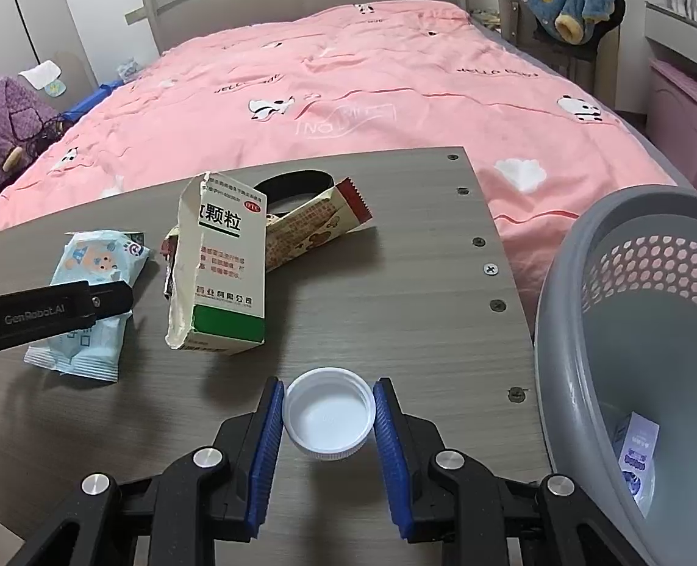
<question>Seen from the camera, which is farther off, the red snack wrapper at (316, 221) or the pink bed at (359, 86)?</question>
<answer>The pink bed</answer>
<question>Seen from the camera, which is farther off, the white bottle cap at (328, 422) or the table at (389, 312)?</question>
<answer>The table</answer>
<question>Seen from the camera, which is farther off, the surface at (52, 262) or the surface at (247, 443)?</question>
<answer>The surface at (52, 262)</answer>
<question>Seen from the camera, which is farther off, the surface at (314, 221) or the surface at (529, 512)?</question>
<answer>The surface at (314, 221)</answer>
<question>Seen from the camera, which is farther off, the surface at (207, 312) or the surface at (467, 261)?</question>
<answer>The surface at (467, 261)</answer>
